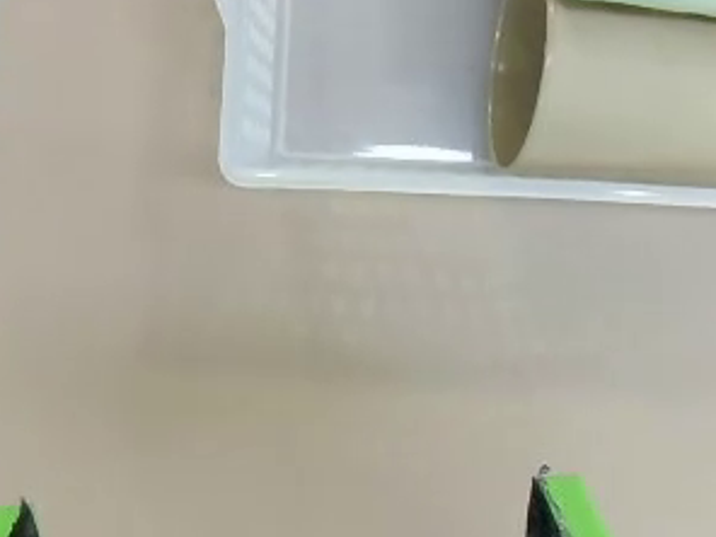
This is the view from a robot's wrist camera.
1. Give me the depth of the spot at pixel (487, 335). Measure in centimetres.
About 40.3cm
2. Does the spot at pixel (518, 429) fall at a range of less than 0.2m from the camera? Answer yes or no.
No
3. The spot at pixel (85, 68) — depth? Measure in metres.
About 0.374m
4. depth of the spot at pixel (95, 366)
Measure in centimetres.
About 38.3cm
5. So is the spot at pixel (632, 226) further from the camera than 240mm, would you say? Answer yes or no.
Yes
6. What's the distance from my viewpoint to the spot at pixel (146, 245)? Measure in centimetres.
About 38.2cm
